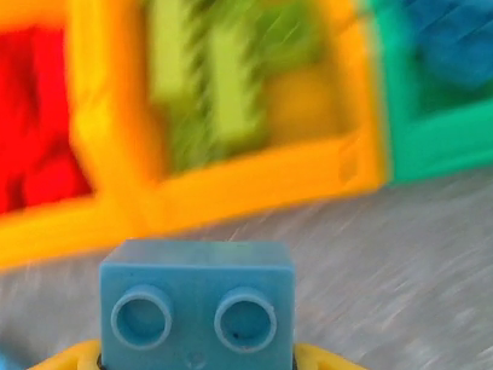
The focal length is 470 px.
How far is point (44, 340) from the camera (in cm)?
27.6
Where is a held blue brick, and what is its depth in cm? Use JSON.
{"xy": [197, 344], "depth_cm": 8.0}
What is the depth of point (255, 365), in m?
0.079
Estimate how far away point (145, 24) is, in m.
0.272
